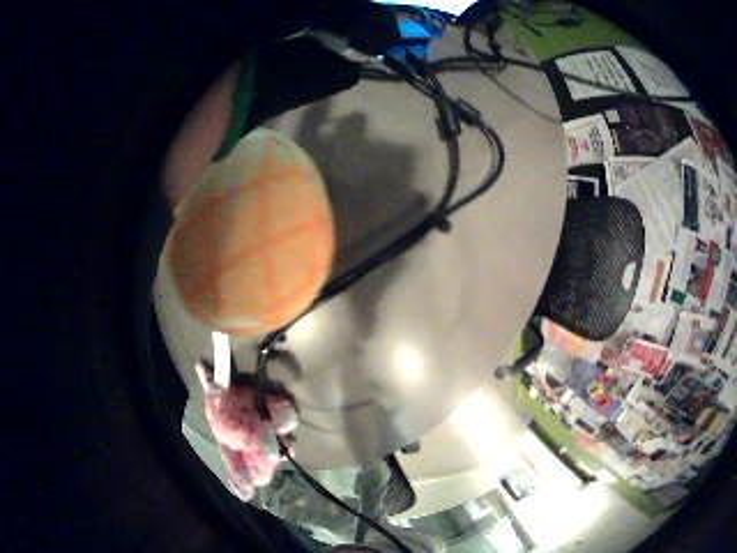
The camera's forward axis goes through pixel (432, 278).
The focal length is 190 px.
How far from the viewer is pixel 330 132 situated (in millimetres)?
87

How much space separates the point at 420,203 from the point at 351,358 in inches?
5.30

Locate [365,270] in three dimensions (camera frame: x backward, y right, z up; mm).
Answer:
(-111, -41, 5)

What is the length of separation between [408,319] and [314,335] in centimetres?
7.8

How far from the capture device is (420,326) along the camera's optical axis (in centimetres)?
15.5

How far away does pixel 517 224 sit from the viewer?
159 millimetres

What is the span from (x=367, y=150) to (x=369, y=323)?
4.91 inches

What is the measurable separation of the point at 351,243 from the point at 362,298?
4.1cm

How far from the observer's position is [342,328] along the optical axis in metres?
0.13

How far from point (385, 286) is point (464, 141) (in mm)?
128

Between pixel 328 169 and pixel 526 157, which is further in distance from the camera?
pixel 526 157

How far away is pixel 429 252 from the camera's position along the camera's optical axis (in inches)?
5.45

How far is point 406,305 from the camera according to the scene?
0.14 metres

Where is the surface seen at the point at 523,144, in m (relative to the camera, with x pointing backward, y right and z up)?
(-0.137, 0.089, 0.130)

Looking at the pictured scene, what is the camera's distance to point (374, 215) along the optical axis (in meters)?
0.12

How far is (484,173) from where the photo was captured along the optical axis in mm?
134

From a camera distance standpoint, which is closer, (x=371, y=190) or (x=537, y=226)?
(x=371, y=190)

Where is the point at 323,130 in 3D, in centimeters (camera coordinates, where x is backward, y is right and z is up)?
(-8.4, -7.2, 9.8)

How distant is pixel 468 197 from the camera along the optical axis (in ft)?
0.42

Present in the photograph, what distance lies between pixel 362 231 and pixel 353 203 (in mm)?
20

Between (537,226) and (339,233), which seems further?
(537,226)
